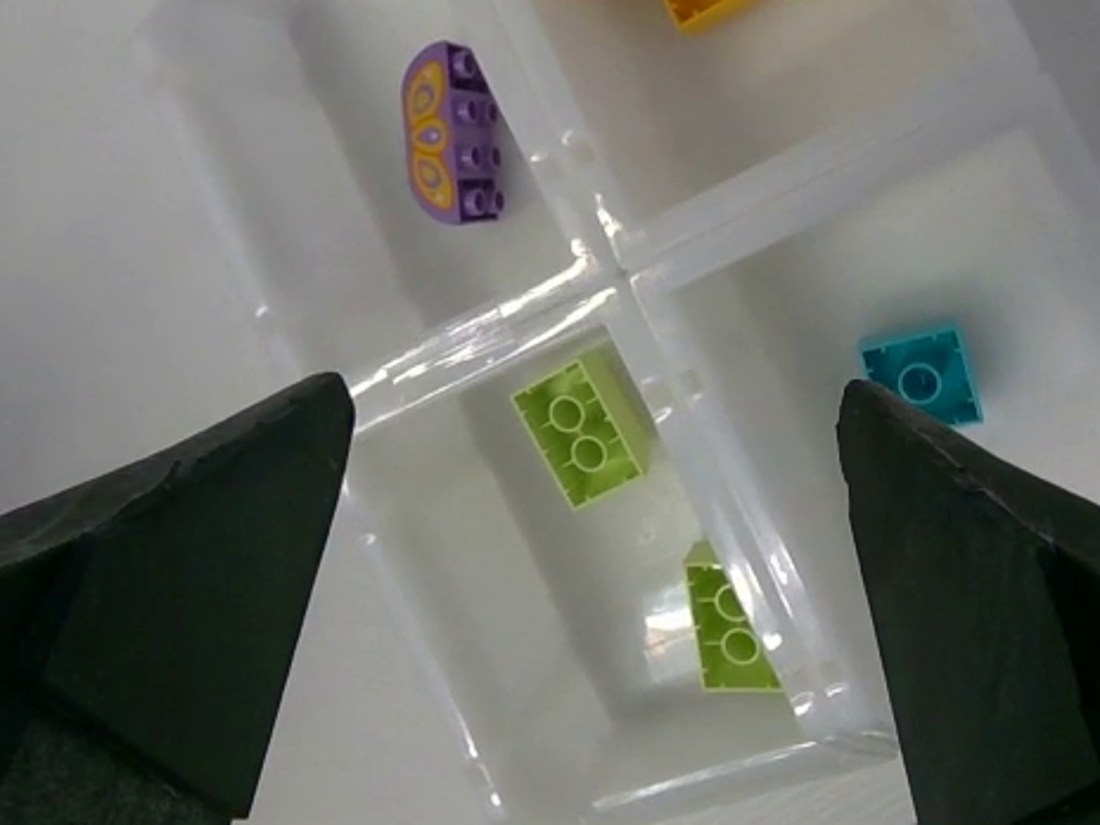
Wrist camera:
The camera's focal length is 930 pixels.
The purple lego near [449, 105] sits 32 cm from the camera.
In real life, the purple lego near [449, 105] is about 6 cm long.
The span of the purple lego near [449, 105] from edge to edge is 3 cm.
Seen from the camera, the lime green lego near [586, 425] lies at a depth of 33 cm.
